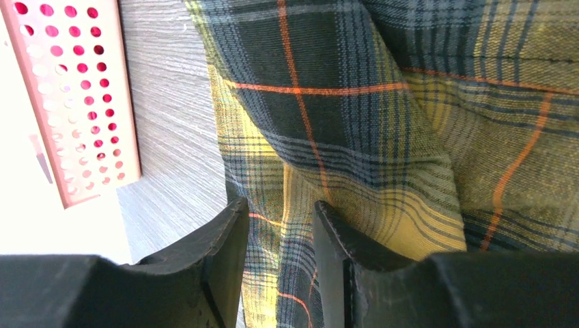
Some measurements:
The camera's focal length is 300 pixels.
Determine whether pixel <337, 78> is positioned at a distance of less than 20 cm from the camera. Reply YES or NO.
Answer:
YES.
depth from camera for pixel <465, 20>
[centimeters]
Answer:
Around 8.0 cm.
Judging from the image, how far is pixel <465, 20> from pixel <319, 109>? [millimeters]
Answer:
~50 mm
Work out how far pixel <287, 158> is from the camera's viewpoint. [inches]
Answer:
Approximately 5.1 in.
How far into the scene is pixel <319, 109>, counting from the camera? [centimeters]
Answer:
10.7 cm or so.
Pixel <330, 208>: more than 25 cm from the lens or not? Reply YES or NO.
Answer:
NO.
